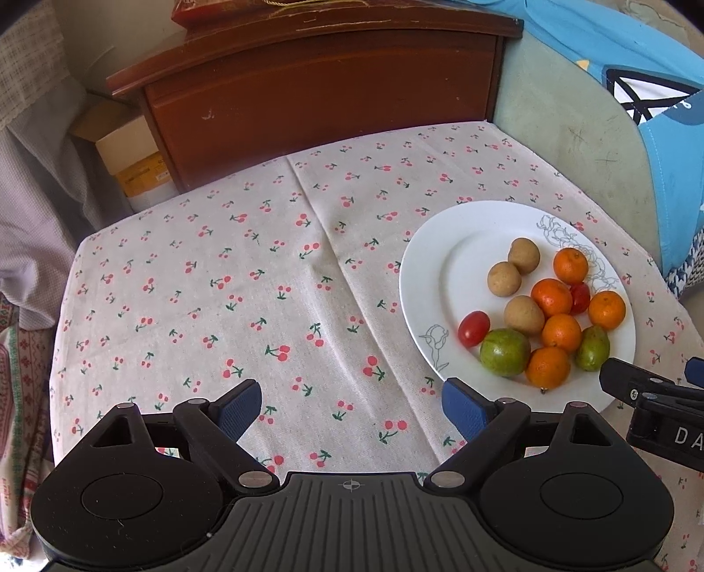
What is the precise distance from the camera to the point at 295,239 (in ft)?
0.90

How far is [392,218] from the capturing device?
27.9 cm

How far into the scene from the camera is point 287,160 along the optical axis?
1.102 ft

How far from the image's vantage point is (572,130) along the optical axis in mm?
275

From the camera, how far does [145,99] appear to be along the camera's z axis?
0.835 feet

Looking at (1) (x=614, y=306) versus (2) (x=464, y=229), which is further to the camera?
(2) (x=464, y=229)

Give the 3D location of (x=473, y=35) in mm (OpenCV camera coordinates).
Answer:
(148, -329, 281)

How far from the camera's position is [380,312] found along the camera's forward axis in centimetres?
23.3

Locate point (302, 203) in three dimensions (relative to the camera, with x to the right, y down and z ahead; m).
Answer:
(-0.048, -0.095, 0.297)

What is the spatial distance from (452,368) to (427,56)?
35.0cm

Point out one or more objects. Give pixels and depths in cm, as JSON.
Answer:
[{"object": "wooden cabinet", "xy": [326, 97], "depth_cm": 32.0}, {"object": "cherry-print tablecloth", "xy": [273, 282], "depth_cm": 24.8}]

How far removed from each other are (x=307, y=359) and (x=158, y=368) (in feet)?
0.39

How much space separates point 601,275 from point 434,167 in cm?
20.2

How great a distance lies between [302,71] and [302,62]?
0.01 m

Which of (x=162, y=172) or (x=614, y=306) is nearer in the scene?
(x=614, y=306)

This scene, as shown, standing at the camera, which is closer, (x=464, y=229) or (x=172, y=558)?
(x=172, y=558)

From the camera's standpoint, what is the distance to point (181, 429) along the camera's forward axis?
0.08m

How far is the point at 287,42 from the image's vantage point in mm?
252
